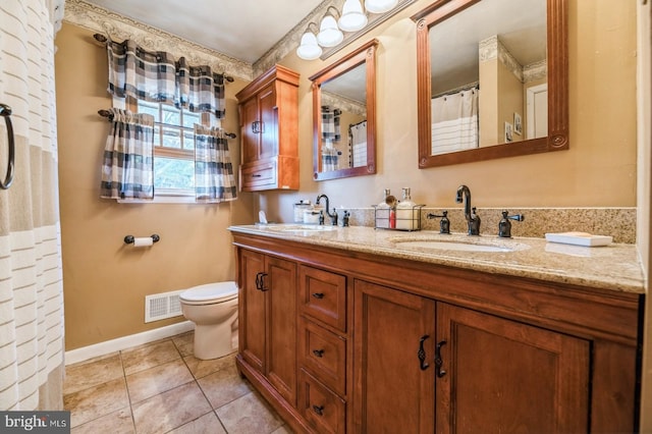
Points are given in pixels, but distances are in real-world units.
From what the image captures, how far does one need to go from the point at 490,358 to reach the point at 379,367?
349mm

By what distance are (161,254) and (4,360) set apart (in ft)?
6.04

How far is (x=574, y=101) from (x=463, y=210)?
0.53m

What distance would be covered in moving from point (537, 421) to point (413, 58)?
1.52 m

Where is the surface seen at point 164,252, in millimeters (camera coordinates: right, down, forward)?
(-1366, 297, 2209)

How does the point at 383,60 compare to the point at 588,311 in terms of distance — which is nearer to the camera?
the point at 588,311

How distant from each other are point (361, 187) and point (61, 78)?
7.19 feet

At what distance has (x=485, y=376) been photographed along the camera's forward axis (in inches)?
23.7

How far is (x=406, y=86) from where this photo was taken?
142cm

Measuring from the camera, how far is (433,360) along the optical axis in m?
0.69

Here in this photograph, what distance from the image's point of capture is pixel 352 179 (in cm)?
174

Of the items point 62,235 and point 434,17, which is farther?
point 62,235

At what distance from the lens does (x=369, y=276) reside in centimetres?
84

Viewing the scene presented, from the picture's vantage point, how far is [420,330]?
2.35 feet

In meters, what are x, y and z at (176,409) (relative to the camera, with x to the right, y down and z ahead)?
(-0.79, 1.02, 1.38)

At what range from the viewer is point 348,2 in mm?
1466

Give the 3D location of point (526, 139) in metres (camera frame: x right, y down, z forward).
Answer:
(0.78, -0.30, 1.02)

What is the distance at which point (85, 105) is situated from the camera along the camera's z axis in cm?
188

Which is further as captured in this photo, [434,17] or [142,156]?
[142,156]

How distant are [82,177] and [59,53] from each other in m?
0.85

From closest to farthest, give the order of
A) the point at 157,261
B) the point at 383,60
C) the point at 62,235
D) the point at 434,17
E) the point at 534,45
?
1. the point at 534,45
2. the point at 434,17
3. the point at 383,60
4. the point at 62,235
5. the point at 157,261

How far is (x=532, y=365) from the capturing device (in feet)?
1.75

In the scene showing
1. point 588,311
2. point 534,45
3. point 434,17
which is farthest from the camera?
point 434,17
